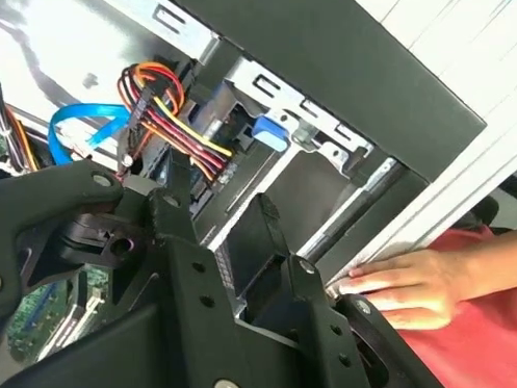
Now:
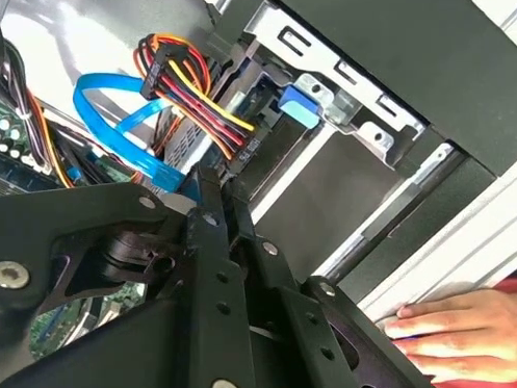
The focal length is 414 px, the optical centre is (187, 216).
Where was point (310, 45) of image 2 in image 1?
[280, 88]
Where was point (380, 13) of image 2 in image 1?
[337, 63]
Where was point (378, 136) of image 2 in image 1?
[335, 153]
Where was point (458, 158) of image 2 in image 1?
[400, 170]
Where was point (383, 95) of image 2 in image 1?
[339, 124]
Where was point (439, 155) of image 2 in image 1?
[385, 167]
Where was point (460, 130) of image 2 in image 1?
[401, 150]
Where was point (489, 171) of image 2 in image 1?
[424, 179]
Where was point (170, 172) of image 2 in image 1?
hidden
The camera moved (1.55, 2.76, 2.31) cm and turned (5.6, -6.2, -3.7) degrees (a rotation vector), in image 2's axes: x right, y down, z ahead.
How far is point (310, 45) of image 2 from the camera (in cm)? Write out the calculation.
Match in image 1: (280, 88)
Lens distortion: small
With the camera's turn undone = (280, 88) rotated by (-5.6, 6.2, 3.7) degrees = (332, 136)
Parallax in y = 136 − 45 = 91 px
Pixels from centre = 136 − 216 = -80 px
Depth = (focal length × move down − pixels from centre × move ahead) ÷ parallax = (414 × 2.76 − (-80) × 2.31) ÷ 91 = (1142.64 − (-184.8)) ÷ 91 = 1327.44 ÷ 91 = 14.6 cm
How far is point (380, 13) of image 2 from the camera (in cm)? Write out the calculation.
Match in image 1: (337, 63)
Lens distortion: small
With the camera's turn undone = (337, 63) rotated by (-5.6, 6.2, 3.7) degrees = (393, 113)
Parallax in y = 113 − 13 = 100 px
Pixels from centre = 113 − 216 = -103 px
Depth = (focal length × move down − pixels from centre × move ahead) ÷ parallax = (414 × 2.76 − (-103) × 2.31) ÷ 100 = (1142.64 − (-237.93)) ÷ 100 = 1380.57 ÷ 100 = 13.8 cm
